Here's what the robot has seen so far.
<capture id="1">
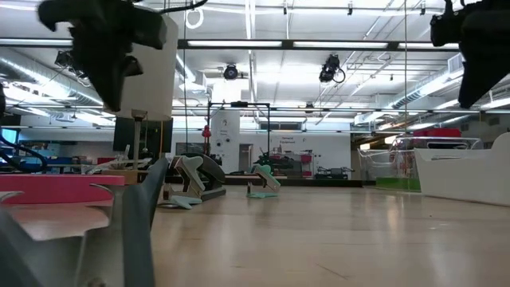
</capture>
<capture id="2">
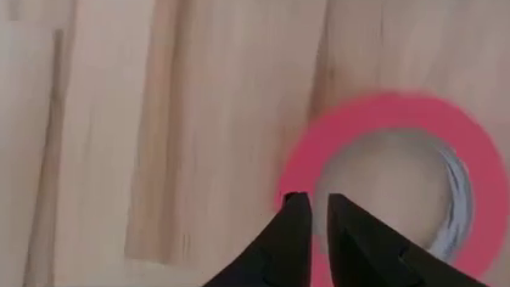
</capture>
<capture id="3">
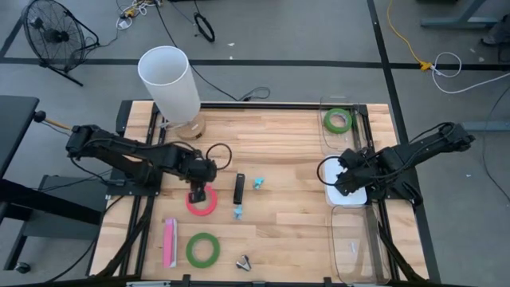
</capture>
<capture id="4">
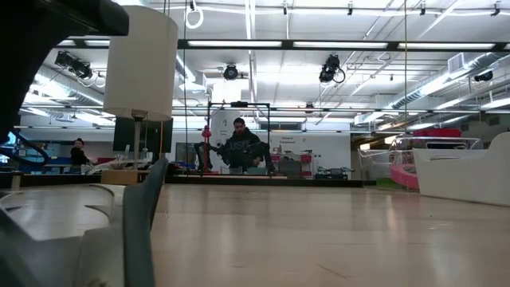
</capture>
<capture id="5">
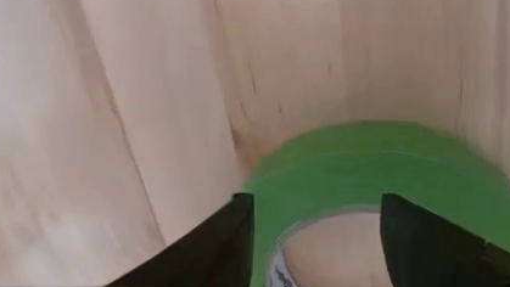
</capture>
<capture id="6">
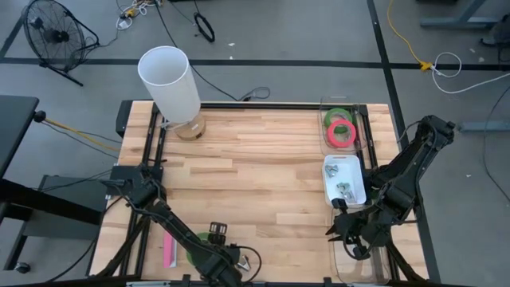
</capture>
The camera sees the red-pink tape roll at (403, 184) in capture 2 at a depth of 0.22 meters.
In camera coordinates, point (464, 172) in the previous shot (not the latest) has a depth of 0.11 meters.
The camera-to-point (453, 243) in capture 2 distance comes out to 0.20 meters.
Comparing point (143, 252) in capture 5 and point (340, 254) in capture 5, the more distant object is point (143, 252) in capture 5.
